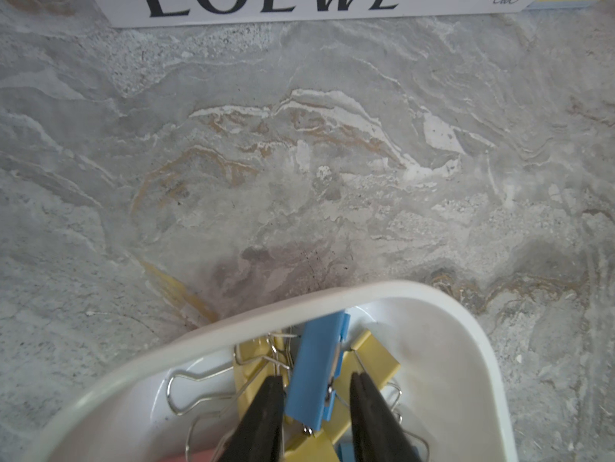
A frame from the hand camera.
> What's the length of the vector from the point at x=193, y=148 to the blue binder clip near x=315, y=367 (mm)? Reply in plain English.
Straight line: 119 millimeters.
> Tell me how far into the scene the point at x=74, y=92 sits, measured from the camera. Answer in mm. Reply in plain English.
Looks like 125 millimeters.
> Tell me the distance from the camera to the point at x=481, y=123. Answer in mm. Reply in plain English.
Looks like 177 millimeters.
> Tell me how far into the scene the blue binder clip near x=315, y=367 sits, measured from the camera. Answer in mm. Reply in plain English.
Close to 121 millimeters.
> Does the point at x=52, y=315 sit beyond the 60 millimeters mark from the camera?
yes
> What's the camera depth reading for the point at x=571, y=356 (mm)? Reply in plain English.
Estimated at 191 millimeters.
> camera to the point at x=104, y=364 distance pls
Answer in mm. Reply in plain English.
124 millimeters from the camera.
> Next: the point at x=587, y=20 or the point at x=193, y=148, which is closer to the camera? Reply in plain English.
The point at x=193, y=148 is the nearer one.
